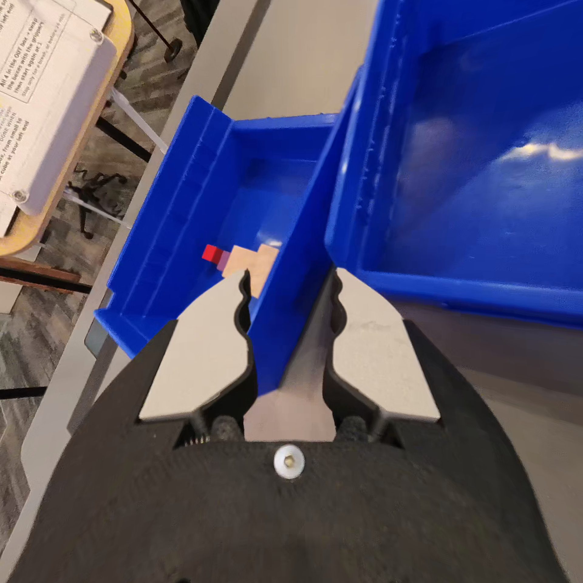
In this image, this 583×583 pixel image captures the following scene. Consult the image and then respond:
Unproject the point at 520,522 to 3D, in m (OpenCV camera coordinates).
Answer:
(0.042, 0.042, 0.045)

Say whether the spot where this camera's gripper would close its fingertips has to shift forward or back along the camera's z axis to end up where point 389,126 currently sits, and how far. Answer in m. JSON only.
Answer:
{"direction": "forward", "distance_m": 0.072}

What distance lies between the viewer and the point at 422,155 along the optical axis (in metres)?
0.241

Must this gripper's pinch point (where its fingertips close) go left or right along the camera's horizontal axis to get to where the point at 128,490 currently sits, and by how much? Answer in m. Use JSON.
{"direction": "left", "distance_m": 0.030}

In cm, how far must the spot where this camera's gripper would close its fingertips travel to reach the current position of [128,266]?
24.0

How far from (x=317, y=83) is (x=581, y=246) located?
0.348 m

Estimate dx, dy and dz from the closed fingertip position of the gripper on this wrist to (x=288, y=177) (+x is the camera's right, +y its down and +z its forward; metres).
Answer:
(-0.004, -0.138, 0.177)

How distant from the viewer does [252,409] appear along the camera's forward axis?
26.6cm

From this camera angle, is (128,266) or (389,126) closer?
(389,126)

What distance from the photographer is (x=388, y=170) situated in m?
0.224

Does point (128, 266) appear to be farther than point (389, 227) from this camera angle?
Yes

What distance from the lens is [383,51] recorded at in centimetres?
19.1

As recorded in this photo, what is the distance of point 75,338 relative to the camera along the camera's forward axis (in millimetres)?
501

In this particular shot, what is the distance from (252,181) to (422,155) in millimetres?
217

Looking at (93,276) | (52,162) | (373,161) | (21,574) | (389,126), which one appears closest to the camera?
(21,574)

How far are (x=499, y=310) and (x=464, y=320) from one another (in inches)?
1.76

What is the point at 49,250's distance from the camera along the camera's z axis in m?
2.846

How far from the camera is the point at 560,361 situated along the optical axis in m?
0.163

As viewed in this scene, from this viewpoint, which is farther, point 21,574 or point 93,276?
point 93,276

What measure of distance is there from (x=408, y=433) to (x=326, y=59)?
17.82 inches

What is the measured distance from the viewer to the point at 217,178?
1.087 ft

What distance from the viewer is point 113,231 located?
2.169 m

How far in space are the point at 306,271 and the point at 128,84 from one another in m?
4.129

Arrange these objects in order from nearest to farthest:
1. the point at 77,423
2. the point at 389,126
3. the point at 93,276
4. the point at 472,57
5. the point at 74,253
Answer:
the point at 389,126, the point at 472,57, the point at 77,423, the point at 93,276, the point at 74,253

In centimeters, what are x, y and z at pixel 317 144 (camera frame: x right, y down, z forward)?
(2.9, -16.5, 27.4)

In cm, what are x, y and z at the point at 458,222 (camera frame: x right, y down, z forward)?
(14.4, -6.0, 21.1)

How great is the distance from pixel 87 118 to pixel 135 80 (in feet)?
12.374
